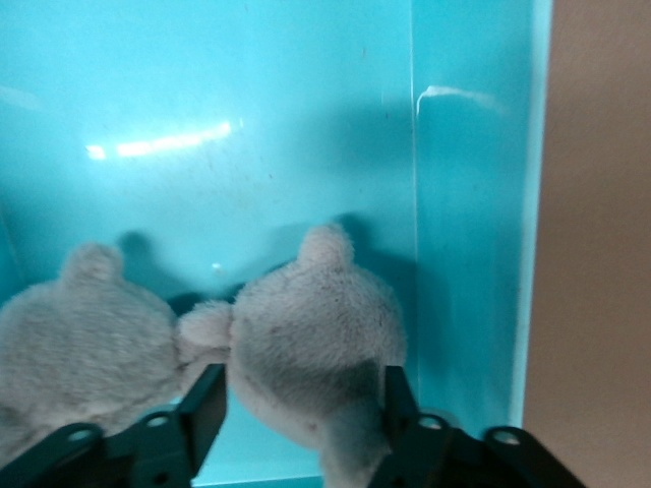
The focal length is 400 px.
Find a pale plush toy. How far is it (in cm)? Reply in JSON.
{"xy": [308, 338], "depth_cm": 16.2}
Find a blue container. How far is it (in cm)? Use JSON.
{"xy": [188, 132], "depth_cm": 19.7}
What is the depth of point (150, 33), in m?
0.184
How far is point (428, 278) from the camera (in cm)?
20.9
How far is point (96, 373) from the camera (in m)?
0.164
